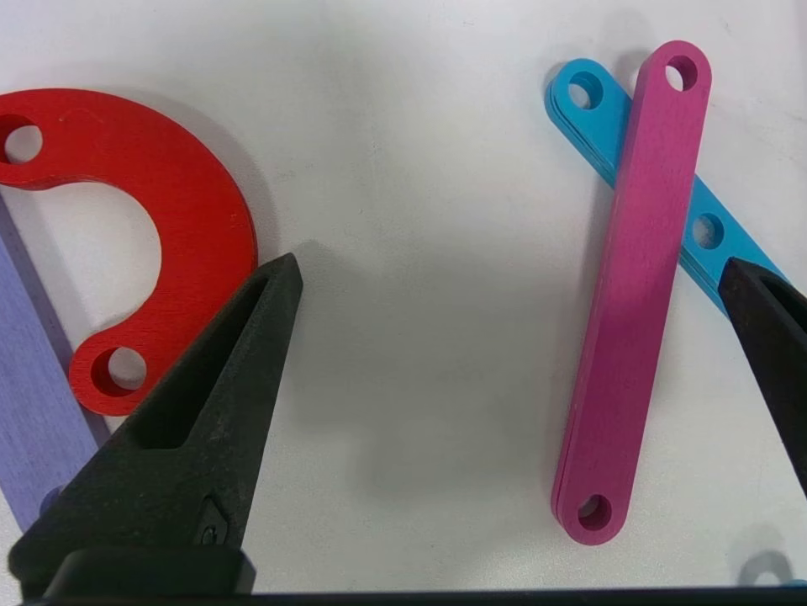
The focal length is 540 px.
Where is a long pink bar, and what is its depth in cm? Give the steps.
Position in the image: (630, 304)
Edge pixels: (581, 542), (683, 42)
Span in the image = √((683 - 581)² + (542 - 42)²) = 510 px
True span ≈ 13.1 cm
Distance from the camera = focal length · true span / span in the image = 540 · 13.1 / 510 = 13.9 cm
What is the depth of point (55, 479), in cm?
11.1
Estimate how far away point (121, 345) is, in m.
0.113
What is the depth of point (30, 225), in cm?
11.4
